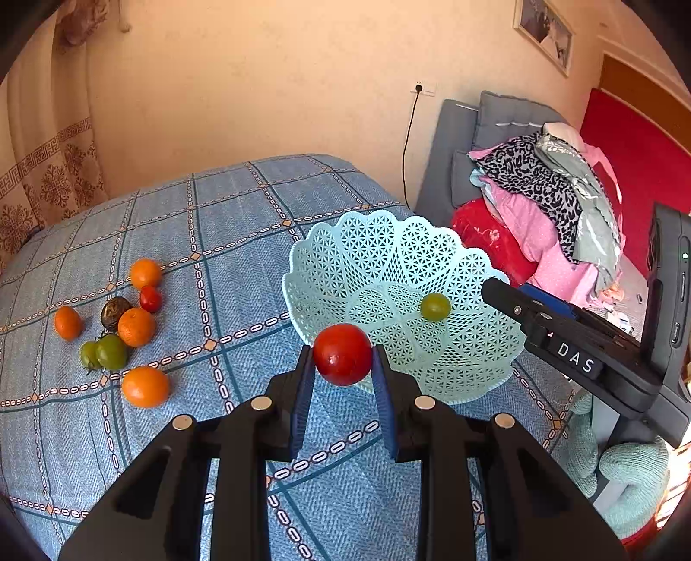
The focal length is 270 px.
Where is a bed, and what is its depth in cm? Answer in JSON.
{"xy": [242, 241], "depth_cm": 31.5}
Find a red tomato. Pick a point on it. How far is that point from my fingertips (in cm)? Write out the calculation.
Where the fingertips would meet: at (342, 354), depth ≈ 13.1 cm
Red tomato: at (341, 353), depth ≈ 11.1 cm
Ahead = object depth - fingertip depth = 11.1 - 13.1 = -2.0 cm
Right of the fingertips ≈ 0.0 cm
Down from the fingertips ≈ -0.6 cm
Straight-line distance = sqrt(ahead^2 + right^2 + down^2) = sqrt((-2.0)^2 + 0.0^2 + (-0.6)^2) = 2.1 cm
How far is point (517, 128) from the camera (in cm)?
113.0
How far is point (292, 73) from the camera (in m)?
0.820
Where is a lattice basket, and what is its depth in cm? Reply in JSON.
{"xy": [467, 370], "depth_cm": 19.8}
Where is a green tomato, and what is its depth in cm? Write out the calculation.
Pixel: (435, 306)
Opposite edges: (435, 293), (435, 322)
Apparent size = 322 - 293 = 29 px
True size ≈ 2.8 cm
Distance from the camera = focal length * true size / apparent size = 270 * 2.8 / 29 = 26.1 cm
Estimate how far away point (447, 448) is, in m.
0.055
